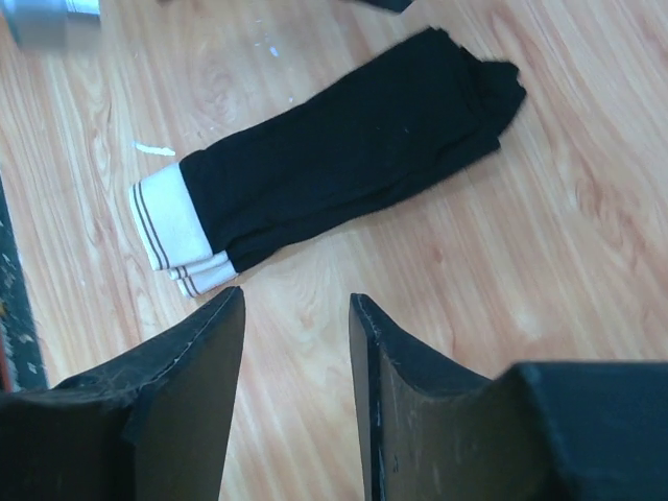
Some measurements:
Input: How far does the camera sit from the spot at column 496, row 162?
(A) 22.3 in
(B) 11.2 in
Output: (B) 11.2 in
Input: Given the spot at column 366, row 327 and the spot at column 209, row 227, return the one farther from the camera.
(A) the spot at column 209, row 227
(B) the spot at column 366, row 327
Output: (A) the spot at column 209, row 227
Input: The spot at column 9, row 201 is how far from the camera?
(A) 11.8 in
(B) 22.1 in
Output: (A) 11.8 in
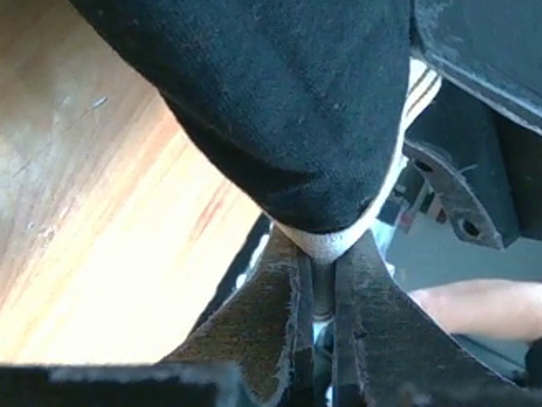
Input: How far does the camera sit from the spot at column 390, row 38?
(A) 2.2 in
(B) 4.6 in
(C) 9.7 in
Output: (B) 4.6 in
Input: Given the spot at column 248, row 37 and the spot at column 483, row 217, return the one farther from the camera.
(A) the spot at column 483, row 217
(B) the spot at column 248, row 37
Output: (A) the spot at column 483, row 217
Input: The spot at column 154, row 272 is how far from the camera?
(A) 5.2 in
(B) 8.2 in
Output: (B) 8.2 in
